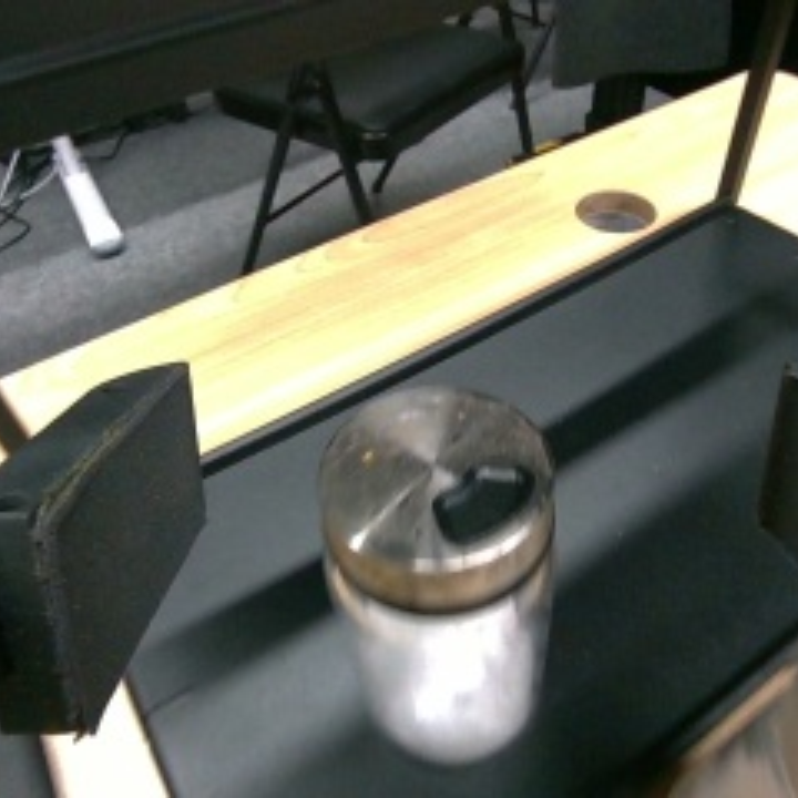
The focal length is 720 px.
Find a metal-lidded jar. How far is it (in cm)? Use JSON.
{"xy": [437, 467], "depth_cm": 15.6}
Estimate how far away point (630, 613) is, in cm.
23.3
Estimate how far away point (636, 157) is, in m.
0.462
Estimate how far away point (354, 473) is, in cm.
15.7
